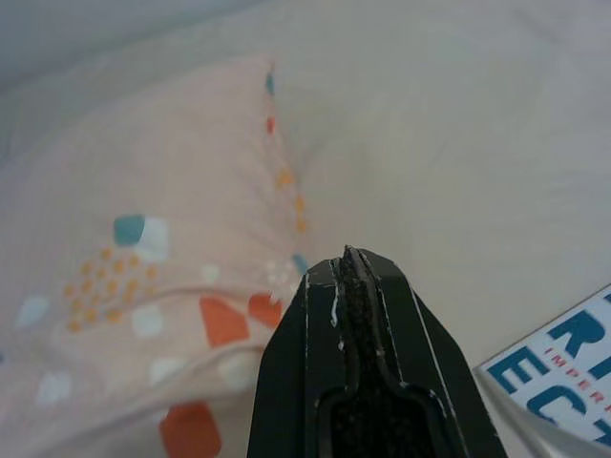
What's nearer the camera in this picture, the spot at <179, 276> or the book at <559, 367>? the spot at <179, 276>
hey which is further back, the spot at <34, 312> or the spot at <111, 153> the spot at <111, 153>
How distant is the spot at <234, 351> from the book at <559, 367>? 25 cm
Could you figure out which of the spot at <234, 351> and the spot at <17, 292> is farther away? the spot at <17, 292>
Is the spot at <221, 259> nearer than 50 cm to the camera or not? yes
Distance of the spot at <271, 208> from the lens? 30 cm
